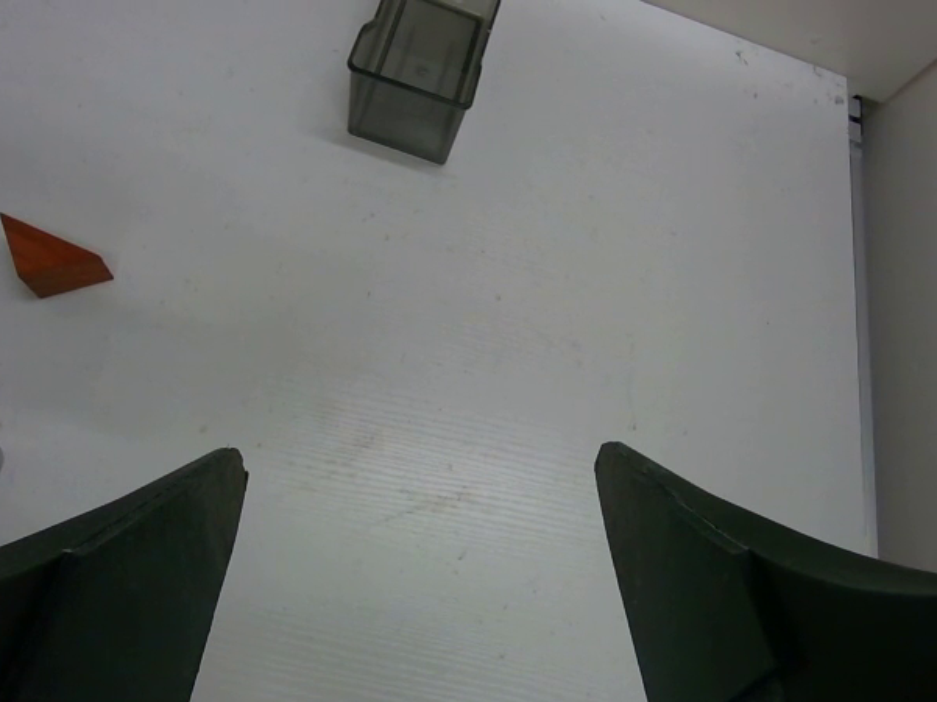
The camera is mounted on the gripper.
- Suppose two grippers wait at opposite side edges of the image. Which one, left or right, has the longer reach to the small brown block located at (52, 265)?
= right
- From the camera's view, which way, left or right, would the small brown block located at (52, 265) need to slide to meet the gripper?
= right
